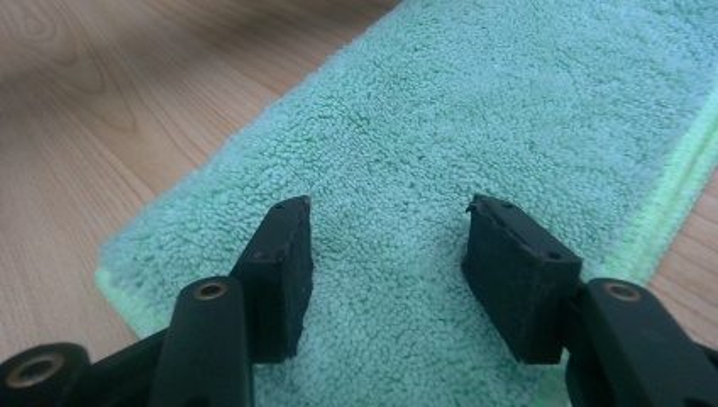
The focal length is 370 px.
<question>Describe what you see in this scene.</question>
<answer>A fluffy mint-green cloth with a brighter green edge lies on a light wood-grain surface. Two black gripper fingers reach in from the bottom of the view, positioned over the cloth.</answer>
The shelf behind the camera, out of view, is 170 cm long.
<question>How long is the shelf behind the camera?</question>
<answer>The shelf is 170 cm long.</answer>
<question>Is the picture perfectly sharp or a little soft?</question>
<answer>A little soft and grainy.</answer>
<question>Pixel (334, 26) or pixel (210, 190): which one is farther away from the camera?</question>
<answer>pixel (334, 26)</answer>
<question>The towel at (473, 128) is how far from the camera? Answer in metres.</question>
<answer>0.130</answer>
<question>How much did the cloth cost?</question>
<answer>Can't tell from the photo.</answer>
